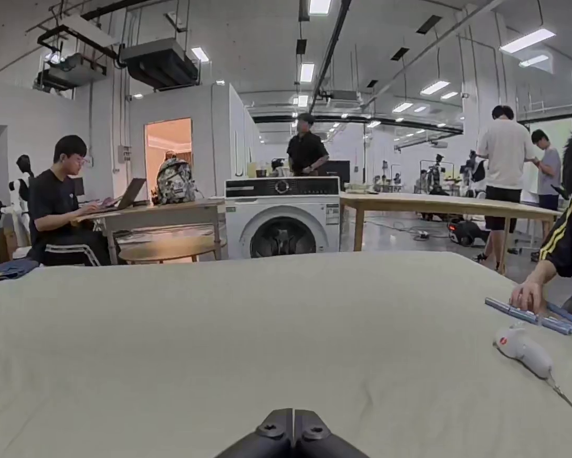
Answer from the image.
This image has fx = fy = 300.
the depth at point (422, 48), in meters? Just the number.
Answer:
7.475
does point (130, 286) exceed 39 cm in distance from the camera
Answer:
yes
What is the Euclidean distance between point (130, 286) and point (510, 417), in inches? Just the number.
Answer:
35.5
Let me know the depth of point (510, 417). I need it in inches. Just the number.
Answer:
9.4
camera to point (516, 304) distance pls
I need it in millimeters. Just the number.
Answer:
535
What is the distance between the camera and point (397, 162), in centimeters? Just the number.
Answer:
788.0
